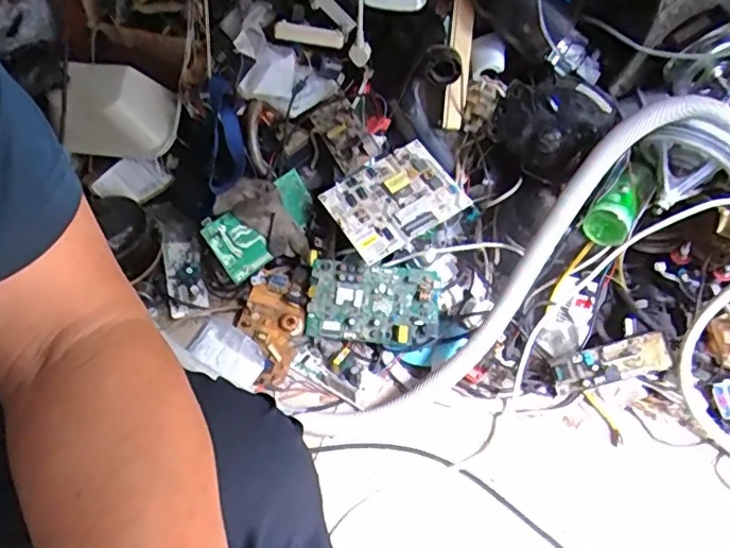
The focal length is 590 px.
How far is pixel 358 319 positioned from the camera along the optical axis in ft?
3.17

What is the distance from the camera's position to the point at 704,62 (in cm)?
82.3

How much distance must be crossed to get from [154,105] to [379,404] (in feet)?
1.96

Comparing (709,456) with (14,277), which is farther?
(709,456)

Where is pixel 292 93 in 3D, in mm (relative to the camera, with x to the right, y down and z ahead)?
(-119, -294, 970)

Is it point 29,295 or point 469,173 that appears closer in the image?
point 29,295

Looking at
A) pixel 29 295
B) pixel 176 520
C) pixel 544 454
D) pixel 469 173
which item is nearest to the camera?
pixel 176 520

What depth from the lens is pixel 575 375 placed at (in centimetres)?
92.5

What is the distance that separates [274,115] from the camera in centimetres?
99.1

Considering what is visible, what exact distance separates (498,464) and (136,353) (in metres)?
0.72

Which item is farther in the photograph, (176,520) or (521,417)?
(521,417)

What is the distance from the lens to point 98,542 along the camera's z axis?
22.7cm

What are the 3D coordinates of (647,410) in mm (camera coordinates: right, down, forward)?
(459, 221, 964)

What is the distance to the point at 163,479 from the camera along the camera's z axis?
0.807 feet

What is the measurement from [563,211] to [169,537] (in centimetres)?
88.6

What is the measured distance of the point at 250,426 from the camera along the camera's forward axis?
33.7 centimetres

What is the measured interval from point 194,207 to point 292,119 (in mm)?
232

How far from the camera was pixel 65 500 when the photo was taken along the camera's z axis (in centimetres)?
24.2

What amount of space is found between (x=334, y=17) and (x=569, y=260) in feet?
1.77

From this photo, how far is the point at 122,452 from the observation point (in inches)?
9.78

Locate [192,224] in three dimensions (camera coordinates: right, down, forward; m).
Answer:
(-0.307, -0.088, 1.055)

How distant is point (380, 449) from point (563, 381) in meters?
0.31

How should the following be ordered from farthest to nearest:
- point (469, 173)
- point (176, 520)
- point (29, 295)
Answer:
1. point (469, 173)
2. point (29, 295)
3. point (176, 520)
